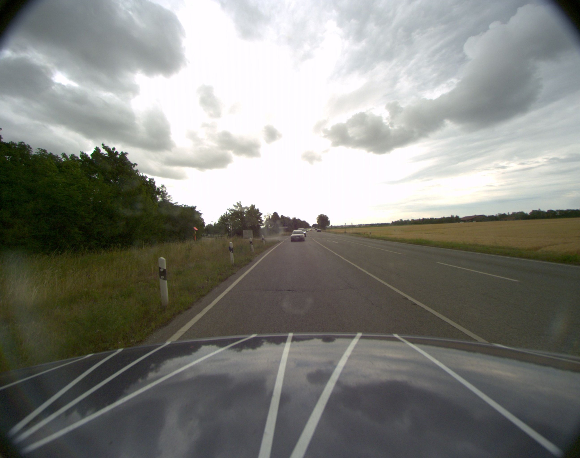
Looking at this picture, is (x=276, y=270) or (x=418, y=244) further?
(x=418, y=244)

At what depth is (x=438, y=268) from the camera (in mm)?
7833

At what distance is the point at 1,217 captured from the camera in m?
9.00

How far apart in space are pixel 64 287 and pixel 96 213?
1048 centimetres

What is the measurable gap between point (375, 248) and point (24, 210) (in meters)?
20.2

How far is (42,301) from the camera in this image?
15.4 ft

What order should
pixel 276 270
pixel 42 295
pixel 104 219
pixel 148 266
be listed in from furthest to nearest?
pixel 104 219 → pixel 148 266 → pixel 276 270 → pixel 42 295

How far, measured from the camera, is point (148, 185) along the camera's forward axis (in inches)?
1014

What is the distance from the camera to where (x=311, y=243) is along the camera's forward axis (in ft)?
74.1

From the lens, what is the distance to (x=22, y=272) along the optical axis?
7.36m

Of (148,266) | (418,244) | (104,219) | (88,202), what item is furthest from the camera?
(418,244)

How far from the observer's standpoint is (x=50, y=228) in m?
11.4

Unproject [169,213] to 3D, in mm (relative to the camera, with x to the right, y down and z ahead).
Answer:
(-13613, -2061, 22893)

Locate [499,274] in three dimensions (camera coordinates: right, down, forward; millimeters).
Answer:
(6878, 1427, 6715)

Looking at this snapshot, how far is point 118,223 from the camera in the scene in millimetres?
14746

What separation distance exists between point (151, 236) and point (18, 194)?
891 centimetres

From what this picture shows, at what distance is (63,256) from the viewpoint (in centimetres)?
1193

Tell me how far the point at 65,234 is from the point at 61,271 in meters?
5.65

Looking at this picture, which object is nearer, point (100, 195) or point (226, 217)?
point (100, 195)

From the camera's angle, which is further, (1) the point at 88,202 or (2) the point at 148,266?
(1) the point at 88,202

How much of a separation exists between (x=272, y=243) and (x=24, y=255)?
17134mm

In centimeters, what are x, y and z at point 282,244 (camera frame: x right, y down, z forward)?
(-99, 144, 2226)

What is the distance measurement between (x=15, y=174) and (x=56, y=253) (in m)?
4.44
